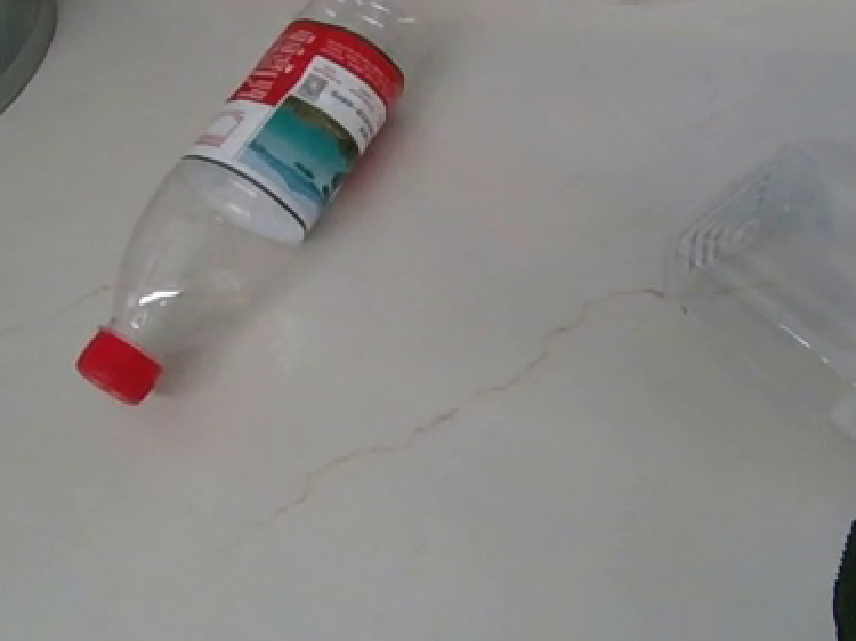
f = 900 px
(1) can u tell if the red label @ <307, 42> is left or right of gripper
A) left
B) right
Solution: A) left
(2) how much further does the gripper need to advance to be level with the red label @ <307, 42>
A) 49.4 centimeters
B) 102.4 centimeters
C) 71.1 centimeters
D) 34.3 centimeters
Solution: D) 34.3 centimeters
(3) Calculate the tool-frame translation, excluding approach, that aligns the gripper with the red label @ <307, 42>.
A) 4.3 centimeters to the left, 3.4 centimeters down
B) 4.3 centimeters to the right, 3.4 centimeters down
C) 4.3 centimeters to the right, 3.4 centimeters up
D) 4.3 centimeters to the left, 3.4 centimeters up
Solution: A) 4.3 centimeters to the left, 3.4 centimeters down
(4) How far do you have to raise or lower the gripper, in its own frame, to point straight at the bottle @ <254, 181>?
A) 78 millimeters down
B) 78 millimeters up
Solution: A) 78 millimeters down
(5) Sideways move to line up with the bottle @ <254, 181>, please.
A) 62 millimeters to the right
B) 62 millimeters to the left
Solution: B) 62 millimeters to the left
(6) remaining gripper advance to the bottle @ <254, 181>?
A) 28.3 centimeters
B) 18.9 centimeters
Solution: A) 28.3 centimeters
